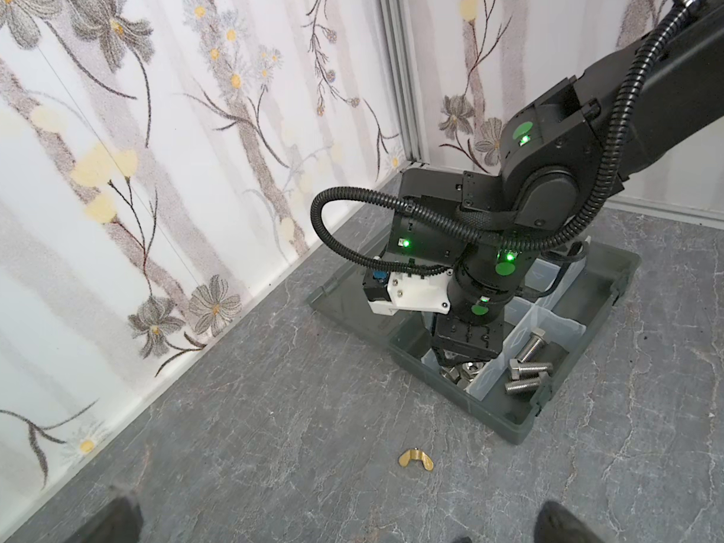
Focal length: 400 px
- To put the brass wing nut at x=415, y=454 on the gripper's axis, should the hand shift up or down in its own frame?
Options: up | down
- down
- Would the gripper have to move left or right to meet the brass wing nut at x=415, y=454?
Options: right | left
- right
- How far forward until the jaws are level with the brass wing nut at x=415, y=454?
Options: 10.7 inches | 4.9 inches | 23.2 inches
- 10.7 inches
